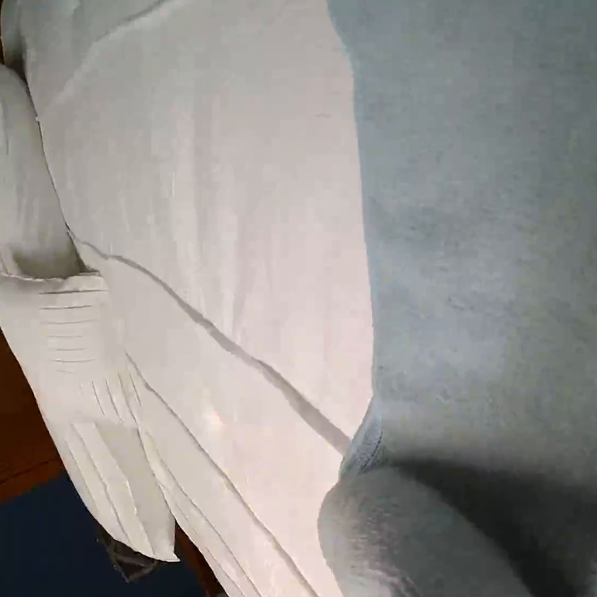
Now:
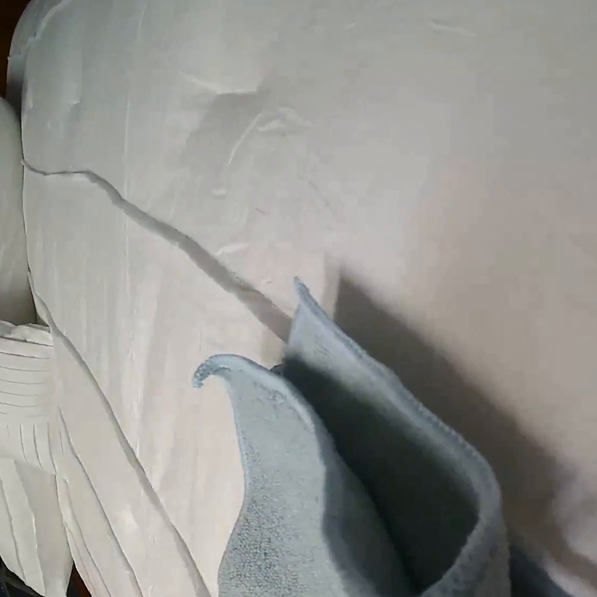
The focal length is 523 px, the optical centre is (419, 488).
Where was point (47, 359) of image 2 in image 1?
[101, 305]
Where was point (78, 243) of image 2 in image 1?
[104, 125]
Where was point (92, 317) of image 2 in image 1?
[132, 196]
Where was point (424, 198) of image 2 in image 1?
out of view
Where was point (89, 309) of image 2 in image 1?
[127, 190]
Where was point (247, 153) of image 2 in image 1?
out of view
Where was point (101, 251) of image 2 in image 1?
[128, 103]
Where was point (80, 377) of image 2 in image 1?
[135, 284]
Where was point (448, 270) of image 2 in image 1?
out of view
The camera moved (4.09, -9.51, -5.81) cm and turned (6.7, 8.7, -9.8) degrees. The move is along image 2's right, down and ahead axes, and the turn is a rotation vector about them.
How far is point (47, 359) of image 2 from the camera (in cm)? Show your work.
Match in image 1: (101, 305)
Lens distortion: too large to triangulate
Depth by eye ≈ 87.0 cm
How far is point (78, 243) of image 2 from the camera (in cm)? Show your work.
Match in image 1: (104, 125)
Lens distortion: too large to triangulate
Depth by eye ≈ 47.5 cm
